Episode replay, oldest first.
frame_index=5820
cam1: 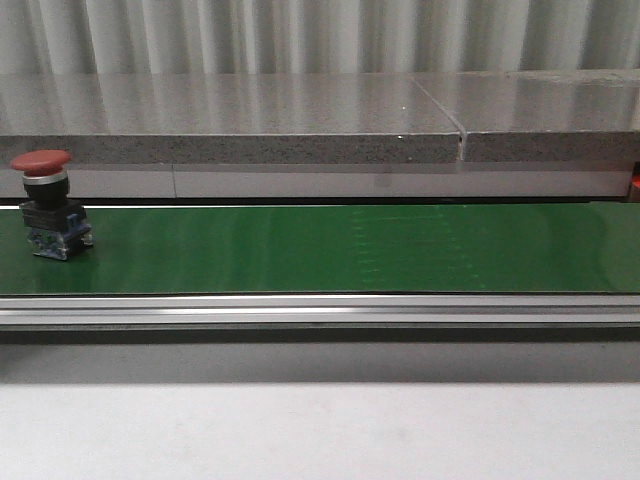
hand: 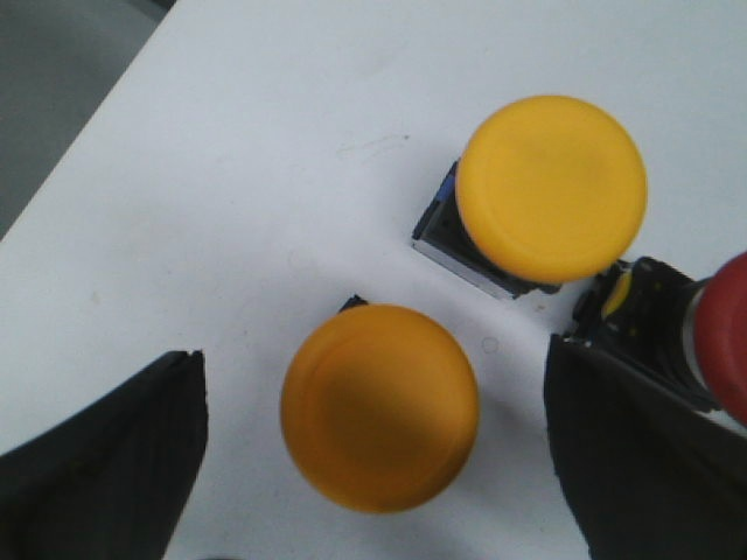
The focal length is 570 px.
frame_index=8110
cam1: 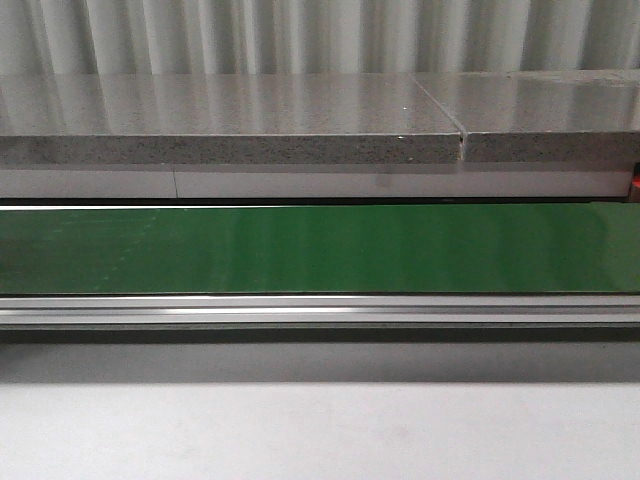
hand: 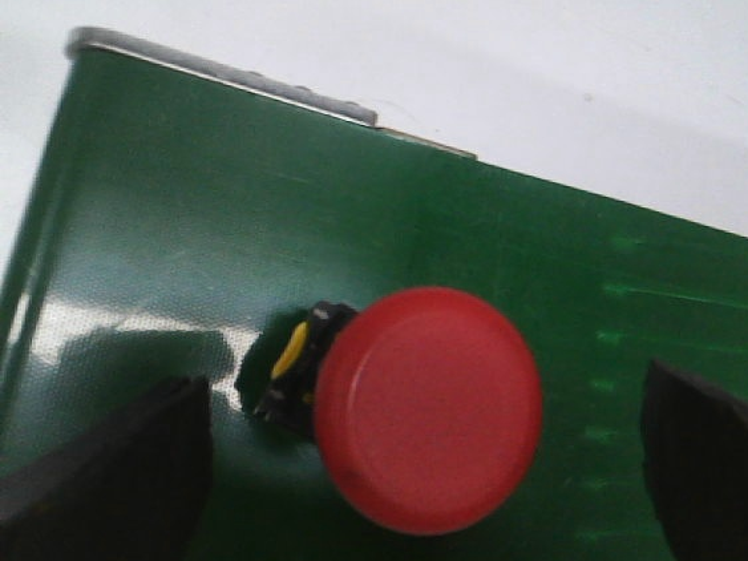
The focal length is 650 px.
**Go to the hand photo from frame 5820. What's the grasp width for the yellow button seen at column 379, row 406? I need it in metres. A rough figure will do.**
0.04 m

